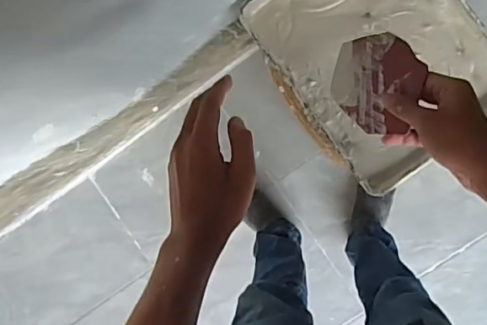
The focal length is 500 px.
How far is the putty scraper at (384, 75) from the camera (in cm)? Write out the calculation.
Opposite edges: (381, 33), (380, 135)
Physical size ≈ 10.3 cm
Size in the image = √((381 − 380)² + (135 − 33)²) = 102 px
Distance from the camera = focal length × physical size / size in the image = 500 × 10.3 / 102 = 50.5 cm
